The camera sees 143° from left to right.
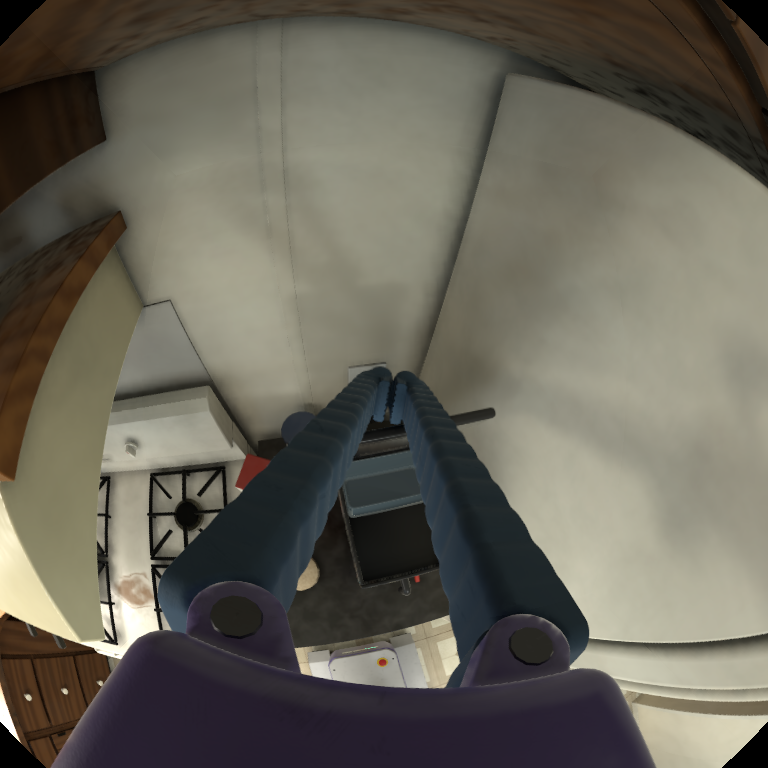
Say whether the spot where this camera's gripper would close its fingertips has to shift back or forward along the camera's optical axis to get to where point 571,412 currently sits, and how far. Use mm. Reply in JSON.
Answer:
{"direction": "back", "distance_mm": 39}

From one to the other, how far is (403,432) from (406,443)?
119 millimetres

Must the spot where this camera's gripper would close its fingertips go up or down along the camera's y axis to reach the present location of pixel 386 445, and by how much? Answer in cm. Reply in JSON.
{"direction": "down", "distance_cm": 6.2}

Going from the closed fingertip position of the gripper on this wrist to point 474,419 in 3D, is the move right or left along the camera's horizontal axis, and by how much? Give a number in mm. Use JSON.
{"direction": "right", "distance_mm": 85}

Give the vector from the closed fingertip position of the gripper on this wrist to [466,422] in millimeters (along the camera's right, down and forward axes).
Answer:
(76, 29, -4)

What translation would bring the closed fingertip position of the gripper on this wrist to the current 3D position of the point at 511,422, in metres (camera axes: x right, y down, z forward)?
(0.158, 0.040, 0.069)

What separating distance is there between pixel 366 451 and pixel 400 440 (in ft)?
0.288

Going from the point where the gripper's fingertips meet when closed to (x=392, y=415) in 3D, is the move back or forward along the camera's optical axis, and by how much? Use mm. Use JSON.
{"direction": "back", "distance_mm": 31}

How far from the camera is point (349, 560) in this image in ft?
2.099

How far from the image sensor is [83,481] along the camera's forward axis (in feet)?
0.643

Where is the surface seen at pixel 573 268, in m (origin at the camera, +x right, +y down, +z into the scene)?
(0.172, -0.105, 0.230)

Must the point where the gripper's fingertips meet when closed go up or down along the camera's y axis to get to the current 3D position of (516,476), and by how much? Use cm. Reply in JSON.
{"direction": "down", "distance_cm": 11.3}

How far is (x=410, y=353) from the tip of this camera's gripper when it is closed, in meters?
0.370

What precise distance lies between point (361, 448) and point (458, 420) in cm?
10.7

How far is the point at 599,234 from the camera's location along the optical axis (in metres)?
0.190

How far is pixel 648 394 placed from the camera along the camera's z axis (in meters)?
0.174

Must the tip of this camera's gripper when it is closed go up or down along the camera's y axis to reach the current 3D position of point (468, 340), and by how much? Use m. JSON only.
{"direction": "up", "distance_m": 0.076}

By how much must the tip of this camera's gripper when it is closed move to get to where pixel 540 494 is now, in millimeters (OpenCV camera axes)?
(181, 123, 18)

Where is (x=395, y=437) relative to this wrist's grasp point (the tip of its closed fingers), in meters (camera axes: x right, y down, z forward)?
(0.004, 0.040, -0.019)

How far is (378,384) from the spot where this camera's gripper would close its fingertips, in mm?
29
